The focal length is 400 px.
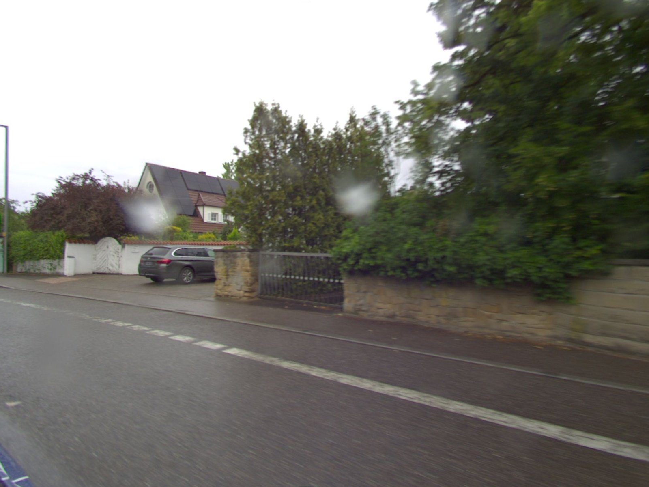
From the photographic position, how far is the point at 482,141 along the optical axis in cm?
616

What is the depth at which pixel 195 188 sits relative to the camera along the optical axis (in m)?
43.2

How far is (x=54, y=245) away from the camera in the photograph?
63.3 feet

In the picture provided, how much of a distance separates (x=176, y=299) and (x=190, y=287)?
10.0ft

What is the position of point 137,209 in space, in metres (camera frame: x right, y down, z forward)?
(-9.33, -1.65, 19.83)

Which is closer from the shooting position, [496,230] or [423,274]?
[496,230]

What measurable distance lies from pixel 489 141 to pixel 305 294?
688 centimetres

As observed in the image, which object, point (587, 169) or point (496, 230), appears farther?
point (496, 230)

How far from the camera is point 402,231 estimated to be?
7.23 m

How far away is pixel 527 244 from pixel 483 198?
4.11 feet

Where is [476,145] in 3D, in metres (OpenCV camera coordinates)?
(2.43, -1.52, 6.61)

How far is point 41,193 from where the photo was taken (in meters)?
20.8

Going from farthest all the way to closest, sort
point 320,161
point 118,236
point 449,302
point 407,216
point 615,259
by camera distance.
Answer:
point 118,236 → point 320,161 → point 407,216 → point 449,302 → point 615,259

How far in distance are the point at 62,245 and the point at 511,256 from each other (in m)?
19.8

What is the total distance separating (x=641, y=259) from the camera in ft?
16.4

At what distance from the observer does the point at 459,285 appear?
6.77m

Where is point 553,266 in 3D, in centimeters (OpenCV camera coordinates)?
(309, 30, 561)

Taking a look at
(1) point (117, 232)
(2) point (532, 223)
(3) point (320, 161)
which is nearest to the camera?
(2) point (532, 223)

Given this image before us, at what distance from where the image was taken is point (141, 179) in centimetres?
4001

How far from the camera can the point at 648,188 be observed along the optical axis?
5.03 metres

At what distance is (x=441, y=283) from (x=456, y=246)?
88cm

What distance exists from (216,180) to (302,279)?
38.7 meters

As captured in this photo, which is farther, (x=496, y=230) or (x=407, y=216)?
(x=407, y=216)
